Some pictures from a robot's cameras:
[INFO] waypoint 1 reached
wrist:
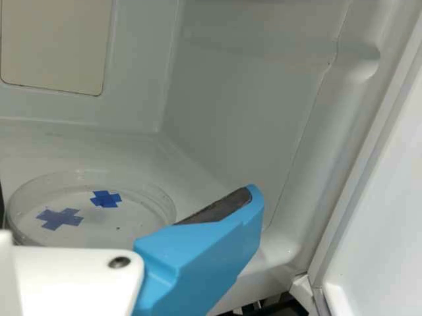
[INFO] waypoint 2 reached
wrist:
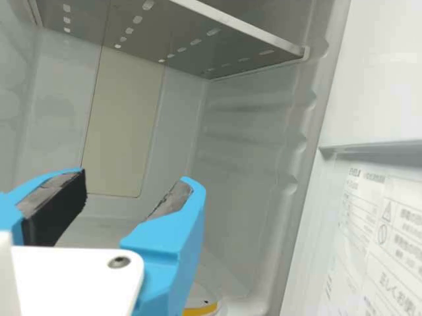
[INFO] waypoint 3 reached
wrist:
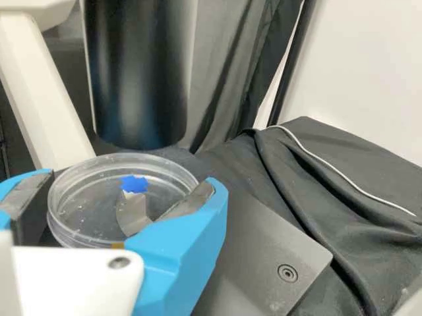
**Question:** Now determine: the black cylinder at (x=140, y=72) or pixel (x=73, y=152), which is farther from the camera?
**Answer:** Pixel (x=73, y=152).

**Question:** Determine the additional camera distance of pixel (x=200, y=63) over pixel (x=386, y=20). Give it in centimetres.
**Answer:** 17.5 cm.

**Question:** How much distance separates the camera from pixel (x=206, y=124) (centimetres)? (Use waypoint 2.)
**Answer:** 50.8 cm.

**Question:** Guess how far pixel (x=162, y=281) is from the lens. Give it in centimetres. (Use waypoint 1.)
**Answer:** 6.9 cm.

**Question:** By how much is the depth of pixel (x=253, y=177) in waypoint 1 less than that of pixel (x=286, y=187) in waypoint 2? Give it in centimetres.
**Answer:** 5.8 cm.

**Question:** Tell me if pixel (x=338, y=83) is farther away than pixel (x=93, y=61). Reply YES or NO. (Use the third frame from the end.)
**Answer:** NO.

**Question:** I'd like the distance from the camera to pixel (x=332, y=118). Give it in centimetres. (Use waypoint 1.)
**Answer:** 18.7 cm.

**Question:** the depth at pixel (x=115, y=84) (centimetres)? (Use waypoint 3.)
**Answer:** 11.8 cm.

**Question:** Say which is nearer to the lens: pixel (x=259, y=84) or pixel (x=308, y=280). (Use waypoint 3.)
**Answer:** Pixel (x=308, y=280).

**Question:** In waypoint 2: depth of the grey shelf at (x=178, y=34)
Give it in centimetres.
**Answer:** 31.7 cm.

